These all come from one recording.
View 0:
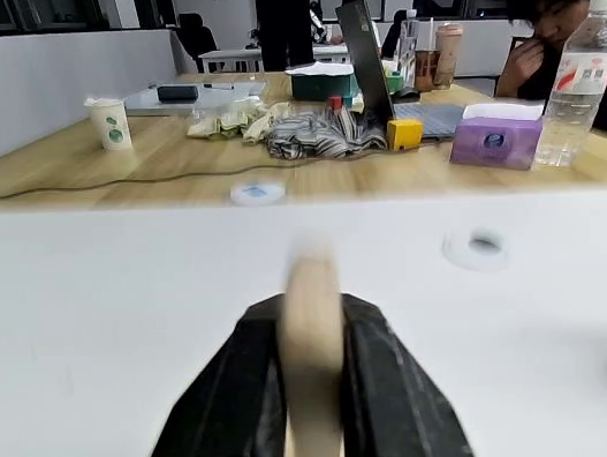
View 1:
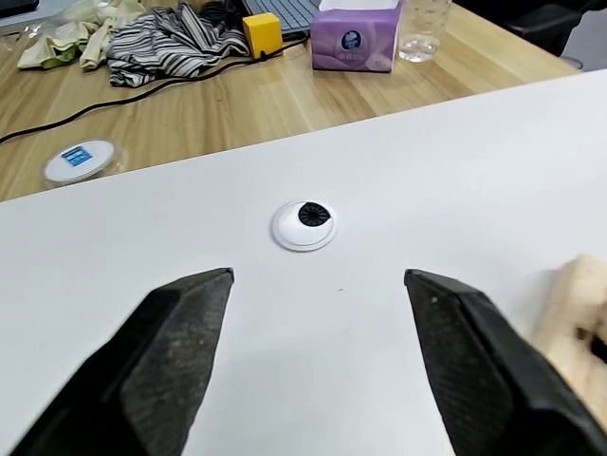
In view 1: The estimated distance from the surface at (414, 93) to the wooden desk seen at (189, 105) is 308 mm.
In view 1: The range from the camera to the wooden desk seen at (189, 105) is 401 mm.
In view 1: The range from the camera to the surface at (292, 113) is 378 mm.
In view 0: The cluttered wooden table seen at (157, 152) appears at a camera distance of 552 mm.
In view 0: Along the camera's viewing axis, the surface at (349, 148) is 529 mm out.
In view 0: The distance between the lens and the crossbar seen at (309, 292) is 77 mm.
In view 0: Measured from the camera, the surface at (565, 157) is 469 mm away.
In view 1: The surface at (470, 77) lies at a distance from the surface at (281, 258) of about 388 mm.
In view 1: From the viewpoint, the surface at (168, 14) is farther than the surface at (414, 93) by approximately 118 mm.
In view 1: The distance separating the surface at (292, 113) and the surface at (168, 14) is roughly 351 mm.
